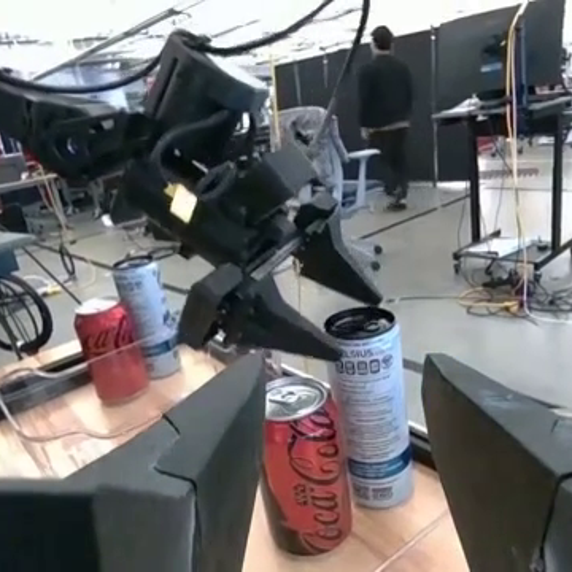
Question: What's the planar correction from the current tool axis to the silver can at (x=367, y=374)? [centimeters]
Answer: right 4.0, down 13.1

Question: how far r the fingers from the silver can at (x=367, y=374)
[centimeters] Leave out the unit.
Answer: 26.5

